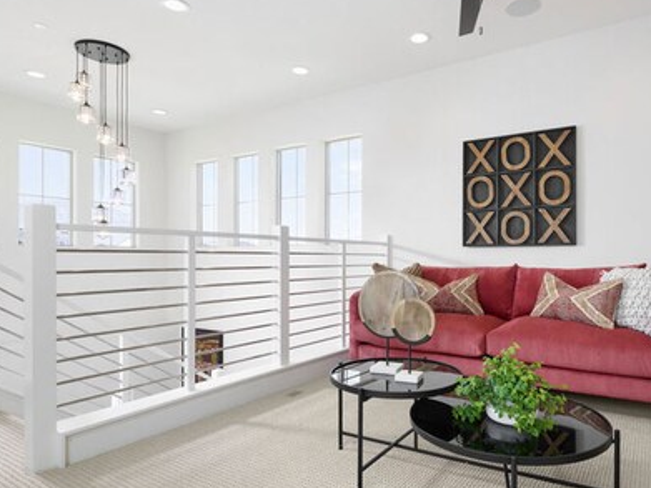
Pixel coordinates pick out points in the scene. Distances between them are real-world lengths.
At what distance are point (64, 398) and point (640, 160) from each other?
7038 millimetres

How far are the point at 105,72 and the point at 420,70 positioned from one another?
3110 mm

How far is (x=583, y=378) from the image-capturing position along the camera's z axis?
2.58m

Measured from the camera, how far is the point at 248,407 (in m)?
3.17

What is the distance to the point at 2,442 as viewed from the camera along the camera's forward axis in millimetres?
2791

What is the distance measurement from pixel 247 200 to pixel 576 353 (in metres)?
4.71

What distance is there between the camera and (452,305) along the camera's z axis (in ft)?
11.6

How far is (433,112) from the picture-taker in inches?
172

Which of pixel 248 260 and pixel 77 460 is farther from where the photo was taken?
pixel 248 260

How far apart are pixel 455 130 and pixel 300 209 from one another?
7.31ft

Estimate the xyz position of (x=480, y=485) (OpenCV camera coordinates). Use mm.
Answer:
(672, 1029, 1954)

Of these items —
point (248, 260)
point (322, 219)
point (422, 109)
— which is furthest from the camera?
point (248, 260)

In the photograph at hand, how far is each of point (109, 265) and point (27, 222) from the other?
4.41 meters

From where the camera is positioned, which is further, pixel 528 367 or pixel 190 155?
pixel 190 155

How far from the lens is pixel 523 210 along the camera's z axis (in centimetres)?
377

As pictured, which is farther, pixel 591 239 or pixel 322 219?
pixel 322 219

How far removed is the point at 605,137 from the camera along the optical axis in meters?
3.37

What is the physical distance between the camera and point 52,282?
2.39 meters

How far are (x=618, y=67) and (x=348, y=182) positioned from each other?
113 inches

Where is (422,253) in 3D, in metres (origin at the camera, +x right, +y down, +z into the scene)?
(0.97, 0.09, 4.45)

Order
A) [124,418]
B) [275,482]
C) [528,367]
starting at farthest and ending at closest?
[124,418]
[275,482]
[528,367]

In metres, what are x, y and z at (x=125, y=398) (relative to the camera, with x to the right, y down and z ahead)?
(-2.57, 2.03, 6.67)

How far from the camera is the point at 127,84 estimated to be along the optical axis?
5.18m
